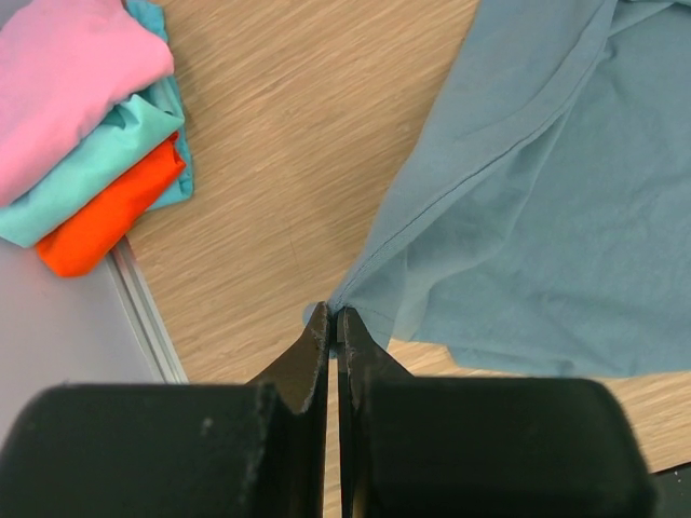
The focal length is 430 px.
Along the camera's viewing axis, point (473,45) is 15 inches out.
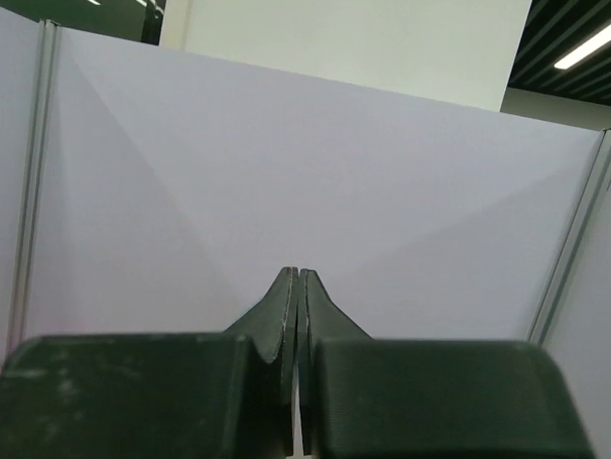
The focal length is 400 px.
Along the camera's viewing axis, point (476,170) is 29 inches out.
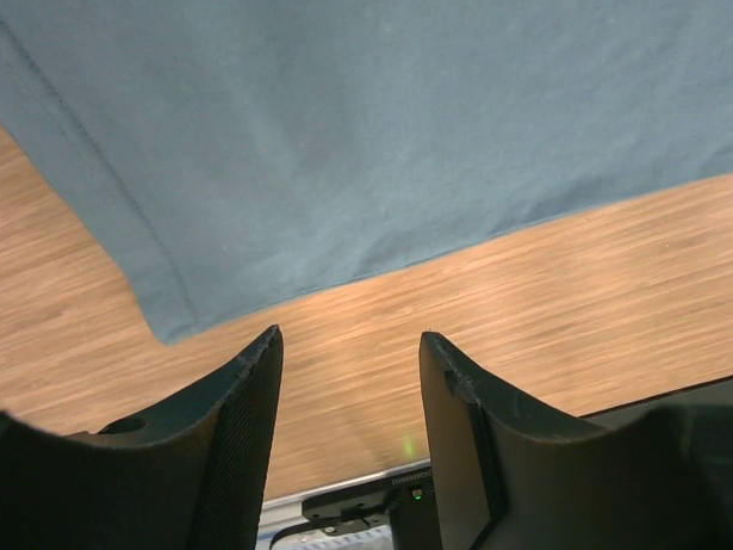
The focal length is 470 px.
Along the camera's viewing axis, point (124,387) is 11 inches out.
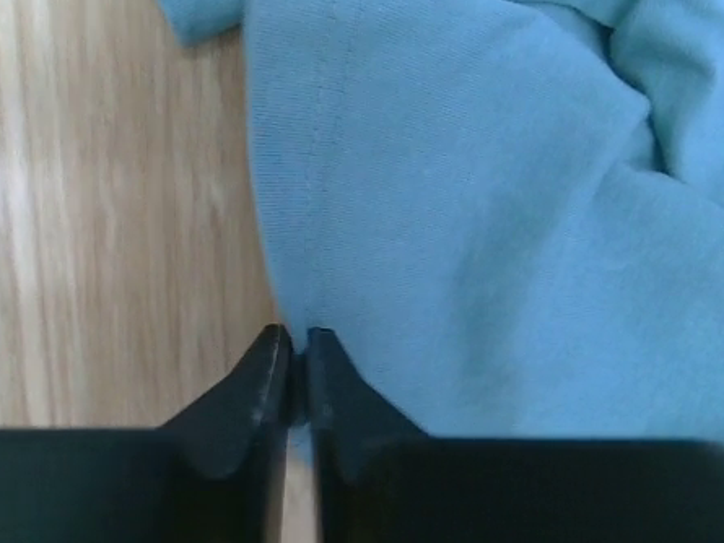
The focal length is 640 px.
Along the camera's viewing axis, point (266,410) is 4 inches out.
